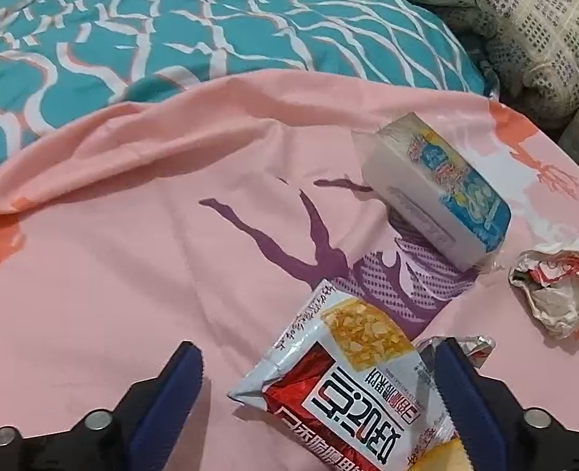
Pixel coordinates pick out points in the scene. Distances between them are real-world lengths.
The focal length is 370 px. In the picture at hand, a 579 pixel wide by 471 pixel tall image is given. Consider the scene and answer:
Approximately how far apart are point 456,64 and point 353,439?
0.59 meters

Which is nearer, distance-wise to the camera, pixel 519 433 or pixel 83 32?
pixel 519 433

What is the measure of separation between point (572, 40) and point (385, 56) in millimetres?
378

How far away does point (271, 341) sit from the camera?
0.15m

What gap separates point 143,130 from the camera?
0.710 ft

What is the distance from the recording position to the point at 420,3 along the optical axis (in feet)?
1.91

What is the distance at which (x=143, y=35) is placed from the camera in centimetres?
35.1

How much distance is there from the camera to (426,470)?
10.3 cm

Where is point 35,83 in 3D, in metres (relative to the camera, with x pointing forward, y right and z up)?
(0.246, -0.231, 0.138)

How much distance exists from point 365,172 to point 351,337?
11.9 cm

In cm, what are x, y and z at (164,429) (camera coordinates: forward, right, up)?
(7.9, -3.3, -4.8)

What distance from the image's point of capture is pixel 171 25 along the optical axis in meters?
0.39

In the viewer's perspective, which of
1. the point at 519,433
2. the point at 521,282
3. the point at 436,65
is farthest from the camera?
the point at 436,65

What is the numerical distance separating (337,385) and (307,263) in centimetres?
7.8

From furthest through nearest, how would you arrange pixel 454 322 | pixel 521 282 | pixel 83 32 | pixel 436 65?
pixel 436 65 > pixel 83 32 > pixel 521 282 > pixel 454 322

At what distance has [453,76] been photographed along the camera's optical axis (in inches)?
19.05

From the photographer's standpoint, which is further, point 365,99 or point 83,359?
point 365,99

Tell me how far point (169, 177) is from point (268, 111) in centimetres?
9.0

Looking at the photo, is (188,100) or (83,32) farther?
(83,32)

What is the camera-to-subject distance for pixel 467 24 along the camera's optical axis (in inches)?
21.21

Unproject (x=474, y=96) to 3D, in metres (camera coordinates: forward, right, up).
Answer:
(0.366, 0.215, 0.168)

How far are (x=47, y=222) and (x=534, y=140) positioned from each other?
519mm

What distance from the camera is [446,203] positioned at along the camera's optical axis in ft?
0.61
